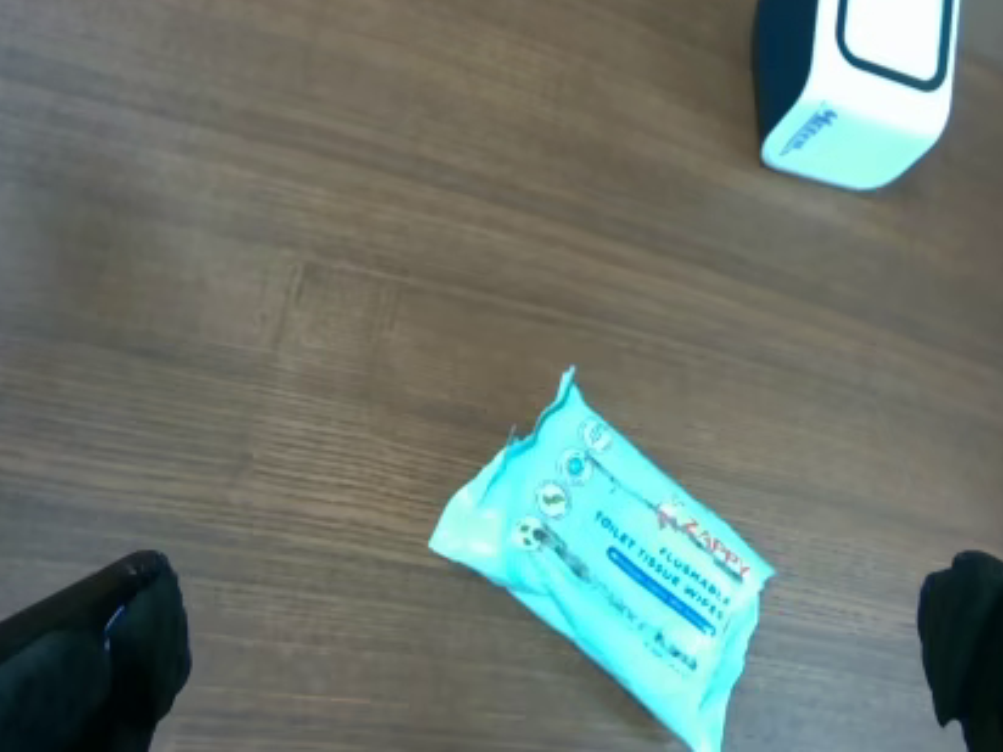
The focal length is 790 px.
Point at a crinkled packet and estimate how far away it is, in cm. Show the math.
Pixel: (578, 529)
Endpoints: (496, 453), (738, 672)
Span in the image = √((738 − 496)² + (672 − 453)²) = 326 px
Physical span ≈ 12.0 cm
Depth = focal length × physical span / span in the image = 790 × 12.0 / 326 = 29.1 cm
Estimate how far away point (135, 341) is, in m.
0.270
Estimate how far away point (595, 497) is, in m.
0.287
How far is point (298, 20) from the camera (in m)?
0.342
